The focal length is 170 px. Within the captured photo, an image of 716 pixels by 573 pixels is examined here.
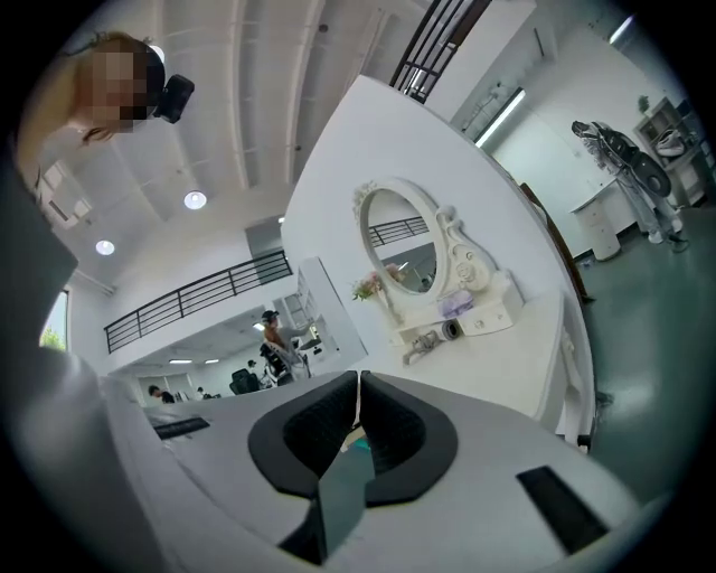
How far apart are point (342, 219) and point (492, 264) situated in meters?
0.959

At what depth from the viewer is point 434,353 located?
0.516 meters

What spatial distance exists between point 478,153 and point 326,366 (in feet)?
5.851

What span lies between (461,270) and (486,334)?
0.220 meters

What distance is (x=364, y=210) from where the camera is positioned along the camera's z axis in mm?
893

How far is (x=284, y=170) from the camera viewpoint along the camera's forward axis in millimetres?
4368

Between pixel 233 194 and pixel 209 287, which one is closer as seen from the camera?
pixel 209 287

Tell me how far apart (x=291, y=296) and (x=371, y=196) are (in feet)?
7.191

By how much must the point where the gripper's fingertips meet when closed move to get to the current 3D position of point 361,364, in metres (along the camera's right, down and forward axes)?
(0.028, 0.389, 0.797)

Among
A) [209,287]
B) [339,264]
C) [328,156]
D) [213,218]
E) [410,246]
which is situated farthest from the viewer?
[213,218]

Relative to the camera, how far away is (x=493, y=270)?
1.457ft

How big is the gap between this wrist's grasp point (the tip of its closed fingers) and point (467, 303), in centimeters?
44.9

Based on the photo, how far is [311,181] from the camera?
1.373 metres

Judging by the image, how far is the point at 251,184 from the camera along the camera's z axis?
4266 mm

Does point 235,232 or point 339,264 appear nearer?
point 339,264

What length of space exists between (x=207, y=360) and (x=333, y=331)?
4255 millimetres

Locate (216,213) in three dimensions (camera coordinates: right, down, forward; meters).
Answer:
(-4.264, -2.194, 3.984)

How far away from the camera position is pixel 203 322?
9.815 feet

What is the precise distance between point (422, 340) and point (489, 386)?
319mm

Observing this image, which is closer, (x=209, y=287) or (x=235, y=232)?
(x=209, y=287)

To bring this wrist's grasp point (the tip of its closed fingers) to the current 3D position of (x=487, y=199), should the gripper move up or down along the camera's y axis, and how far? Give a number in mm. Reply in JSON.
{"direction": "up", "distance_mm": 315}

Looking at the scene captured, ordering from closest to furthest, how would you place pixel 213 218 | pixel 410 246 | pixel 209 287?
1. pixel 410 246
2. pixel 209 287
3. pixel 213 218

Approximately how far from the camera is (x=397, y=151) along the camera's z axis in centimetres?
58.0

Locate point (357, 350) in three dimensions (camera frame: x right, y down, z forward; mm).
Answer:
(-7, 665, 1666)

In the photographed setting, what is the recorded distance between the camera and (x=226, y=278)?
353.5 centimetres

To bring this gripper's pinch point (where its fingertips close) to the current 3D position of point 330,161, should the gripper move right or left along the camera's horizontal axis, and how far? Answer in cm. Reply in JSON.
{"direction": "left", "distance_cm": 18.3}

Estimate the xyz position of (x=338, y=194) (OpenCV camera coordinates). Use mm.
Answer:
(-135, -628, 1068)
